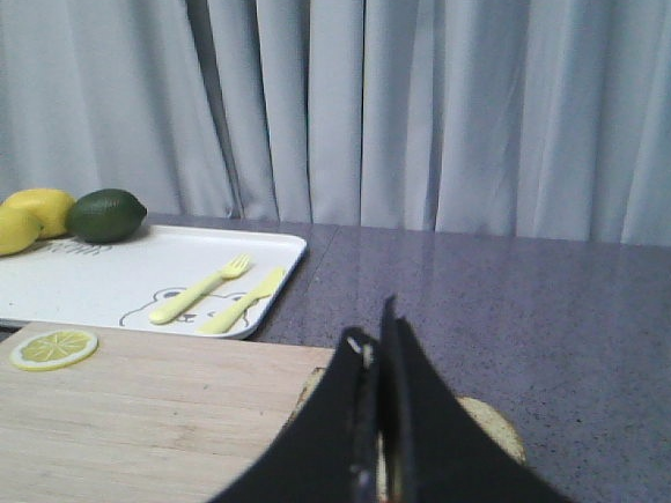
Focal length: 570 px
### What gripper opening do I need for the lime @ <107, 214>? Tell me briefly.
The estimated width of the lime @ <107, 214> is 75 millimeters.

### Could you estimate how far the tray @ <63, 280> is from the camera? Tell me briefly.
The range from the camera to the tray @ <63, 280> is 592 millimeters.

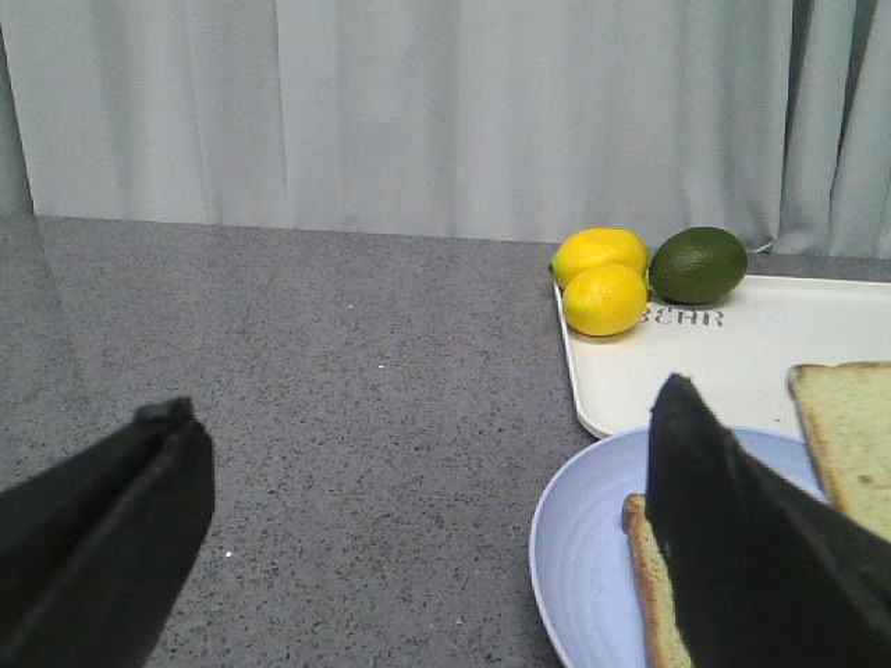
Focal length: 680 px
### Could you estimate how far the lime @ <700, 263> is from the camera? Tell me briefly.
The range from the camera to the lime @ <700, 263> is 579 millimeters.

